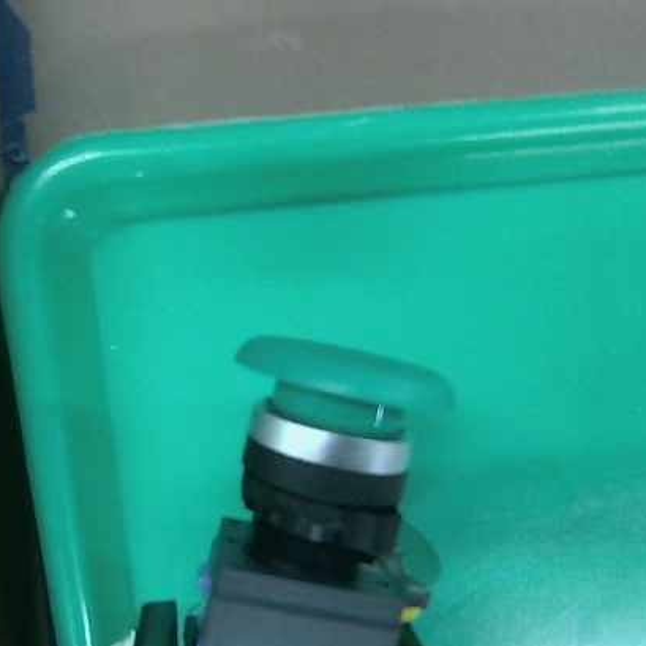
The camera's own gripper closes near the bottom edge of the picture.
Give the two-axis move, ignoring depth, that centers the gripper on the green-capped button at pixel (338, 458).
right: 9 millimetres, then up: 48 millimetres
